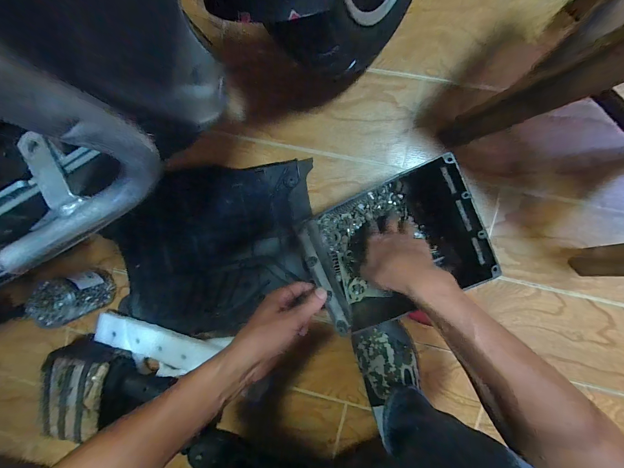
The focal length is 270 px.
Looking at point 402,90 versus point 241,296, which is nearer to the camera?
point 402,90

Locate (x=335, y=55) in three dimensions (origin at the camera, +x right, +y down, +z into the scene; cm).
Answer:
(2.8, -21.1, 32.2)

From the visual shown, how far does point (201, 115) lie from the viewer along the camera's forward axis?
0.851 feet

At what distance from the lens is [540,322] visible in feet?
1.54

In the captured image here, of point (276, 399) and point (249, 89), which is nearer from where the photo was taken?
point (249, 89)

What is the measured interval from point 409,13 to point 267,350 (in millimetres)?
552

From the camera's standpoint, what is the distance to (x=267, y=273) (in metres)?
0.51

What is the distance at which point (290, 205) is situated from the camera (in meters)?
0.49

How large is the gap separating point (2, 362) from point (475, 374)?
0.93 meters

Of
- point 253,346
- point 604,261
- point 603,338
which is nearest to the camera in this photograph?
point 253,346

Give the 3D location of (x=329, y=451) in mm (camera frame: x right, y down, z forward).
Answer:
(35, 428, 538)

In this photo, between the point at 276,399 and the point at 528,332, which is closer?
the point at 528,332

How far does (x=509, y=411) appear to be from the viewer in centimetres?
24.9

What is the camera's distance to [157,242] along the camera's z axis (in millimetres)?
546

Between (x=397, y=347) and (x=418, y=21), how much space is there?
1.771ft

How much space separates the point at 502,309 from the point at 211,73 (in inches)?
22.18

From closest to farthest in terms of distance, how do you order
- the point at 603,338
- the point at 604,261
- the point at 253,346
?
the point at 253,346, the point at 604,261, the point at 603,338

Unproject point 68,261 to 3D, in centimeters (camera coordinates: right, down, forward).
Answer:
(-47.2, 5.3, 53.1)

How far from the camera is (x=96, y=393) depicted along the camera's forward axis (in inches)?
18.66

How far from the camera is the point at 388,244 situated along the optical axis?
0.35 meters

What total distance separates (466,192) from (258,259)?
0.35m

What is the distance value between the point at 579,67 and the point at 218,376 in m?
0.45

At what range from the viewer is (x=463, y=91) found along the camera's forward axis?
1.442 feet
